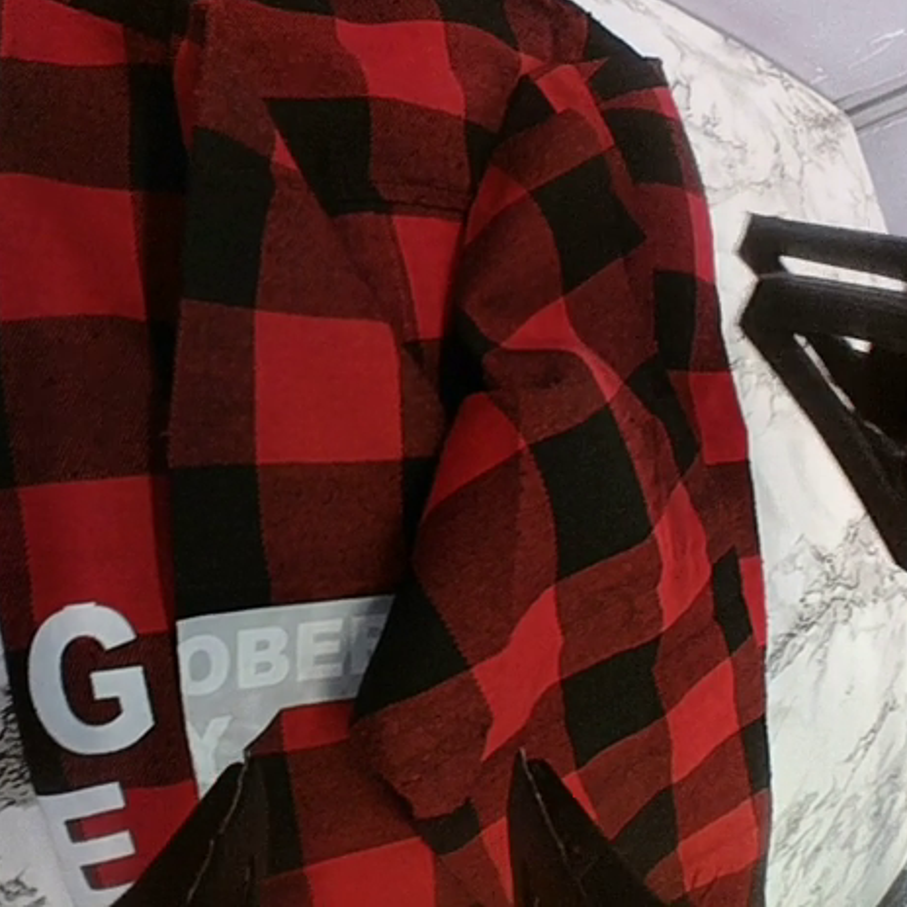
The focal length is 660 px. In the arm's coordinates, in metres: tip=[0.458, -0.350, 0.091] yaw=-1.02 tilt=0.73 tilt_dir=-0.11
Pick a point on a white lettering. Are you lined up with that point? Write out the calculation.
White lettering: at (92, 800)
Where the gripper would land if it went straight down: (259, 703)
Error right in the picture ~ -0.042 m
Error up in the picture ~ -0.025 m
Picture right, in the arm's axes = (cos(yaw), sin(yaw)) = (cos(-1.02), sin(-1.02)) = (0.523, -0.852)
Picture up, in the arm's axes = (-sin(yaw), cos(yaw)) = (0.852, 0.523)
Move = error right * picture right + error up * picture up = -0.042 * (0.523, -0.852) + (-0.025) * (0.852, 0.523) = (-0.043, 0.023) m
Target = tip + move = (0.458, -0.350) + (-0.043, 0.023) = (0.415, -0.327) m
Distance to move = sqrt((-0.043)**2 + 0.023**2) = 0.049 m
Lined up (within 0.02 m)? 0.049 >= 0.02, so no
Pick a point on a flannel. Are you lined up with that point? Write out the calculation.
Flannel: at (345, 292)
Where the gripper would land if it went straight down: (259, 703)
Error right in the picture ~ 0.019 m
Error up in the picture ~ 0.099 m
Picture right, in the arm's axes = (cos(yaw), sin(yaw)) = (cos(-1.02), sin(-1.02)) = (0.523, -0.852)
Picture up, in the arm's axes = (-sin(yaw), cos(yaw)) = (0.852, 0.523)
Move = error right * picture right + error up * picture up = 0.019 * (0.523, -0.852) + 0.099 * (0.852, 0.523) = (0.094, 0.036) m
Target = tip + move = (0.458, -0.350) + (0.094, 0.036) = (0.552, -0.314) m
Distance to move = sqrt(0.094**2 + 0.036**2) = 0.101 m
Lined up (within 0.02 m)? 0.101 >= 0.02, so no
